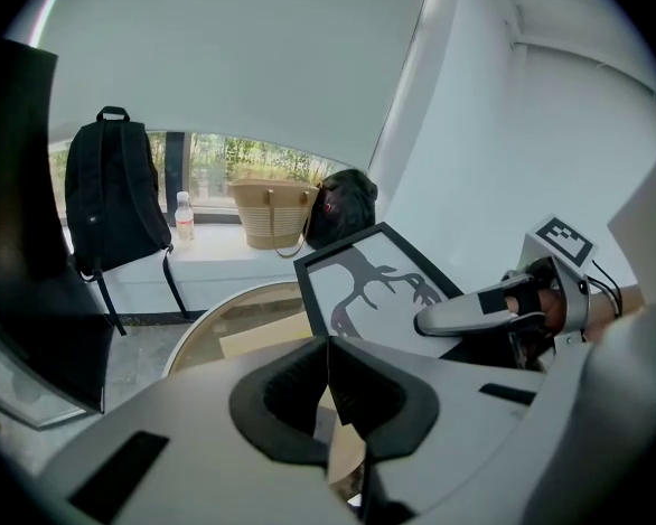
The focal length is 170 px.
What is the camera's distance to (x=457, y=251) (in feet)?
3.33

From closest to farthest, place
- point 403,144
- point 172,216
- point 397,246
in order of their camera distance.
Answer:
point 397,246, point 172,216, point 403,144

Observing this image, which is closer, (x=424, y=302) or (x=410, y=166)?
(x=424, y=302)

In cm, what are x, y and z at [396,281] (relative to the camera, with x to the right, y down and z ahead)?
(8.0, 2.3, 19.0)

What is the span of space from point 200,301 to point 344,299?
0.74 metres

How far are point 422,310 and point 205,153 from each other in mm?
1000

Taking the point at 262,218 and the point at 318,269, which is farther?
the point at 262,218

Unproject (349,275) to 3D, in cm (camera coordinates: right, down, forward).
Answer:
(2.7, 1.7, 20.9)

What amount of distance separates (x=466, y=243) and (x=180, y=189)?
1633mm

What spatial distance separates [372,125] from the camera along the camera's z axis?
0.70 meters

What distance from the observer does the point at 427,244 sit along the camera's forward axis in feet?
3.20

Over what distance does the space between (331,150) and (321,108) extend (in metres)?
0.20

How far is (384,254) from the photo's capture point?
0.718 feet

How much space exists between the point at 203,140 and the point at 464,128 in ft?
4.12

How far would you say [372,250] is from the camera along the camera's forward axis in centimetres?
22.7

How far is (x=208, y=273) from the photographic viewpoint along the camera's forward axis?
1.873 ft

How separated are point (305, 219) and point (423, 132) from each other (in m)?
0.69

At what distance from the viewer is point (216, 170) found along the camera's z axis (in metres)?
0.73

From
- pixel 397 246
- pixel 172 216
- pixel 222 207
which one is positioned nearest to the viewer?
pixel 397 246

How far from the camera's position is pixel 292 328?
313 mm

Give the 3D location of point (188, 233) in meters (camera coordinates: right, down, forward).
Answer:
(-0.529, -0.105, 0.533)

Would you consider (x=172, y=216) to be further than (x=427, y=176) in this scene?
No

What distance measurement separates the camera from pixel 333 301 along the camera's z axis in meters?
0.19
